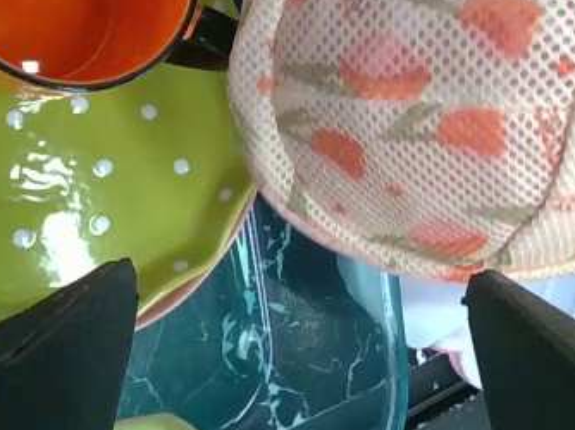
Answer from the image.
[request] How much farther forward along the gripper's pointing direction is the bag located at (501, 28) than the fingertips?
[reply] Around 7.5cm to go.
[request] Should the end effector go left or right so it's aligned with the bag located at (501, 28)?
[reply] My answer: right.
